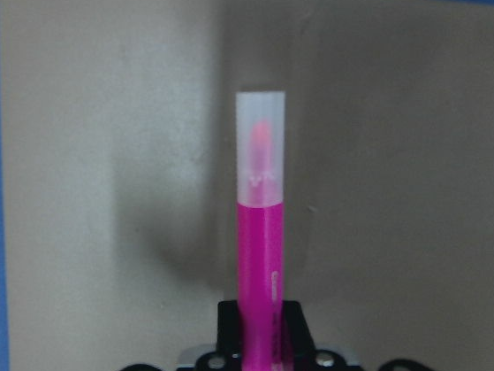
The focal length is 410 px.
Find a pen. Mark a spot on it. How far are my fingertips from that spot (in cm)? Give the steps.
Where the fingertips would meet: at (258, 326), depth ≈ 16.0 cm
Pen: at (258, 109), depth ≈ 14.1 cm
Forward = object depth - fingertip depth = 14.1 - 16.0 = -1.9 cm
Right of the fingertips ≈ -0.2 cm
Down from the fingertips ≈ -8.2 cm
Straight-line distance = √(forward² + right² + down²) = √((-1.9)² + (-0.2)² + (-8.2)²) = 8.4 cm
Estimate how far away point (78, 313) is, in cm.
17.3
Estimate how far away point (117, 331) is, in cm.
17.5
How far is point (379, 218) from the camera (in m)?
0.16
